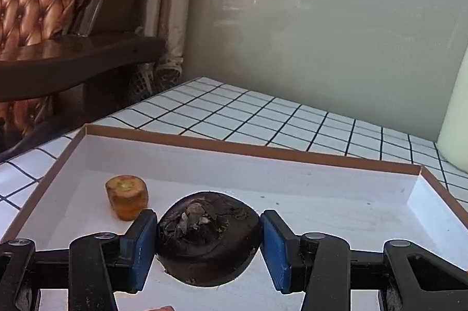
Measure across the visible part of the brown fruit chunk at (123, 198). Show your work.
Actual size ~ 3.0 cm
Edge pixels: (110, 203), (147, 190)
Size in pixels = sqrt((147 - 110)**2 + (203 - 190)**2) = 39 px
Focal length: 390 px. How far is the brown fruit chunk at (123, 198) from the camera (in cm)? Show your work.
Depth = focal length * actual size / size in pixels = 390 * 3.0 / 39 = 30.0 cm
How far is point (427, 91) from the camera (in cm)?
56.4
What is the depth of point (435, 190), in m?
0.310
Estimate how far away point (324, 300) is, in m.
0.070
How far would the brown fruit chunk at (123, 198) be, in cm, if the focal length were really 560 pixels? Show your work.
Depth = focal length * actual size / size in pixels = 560 * 3.0 / 39 = 43.1 cm
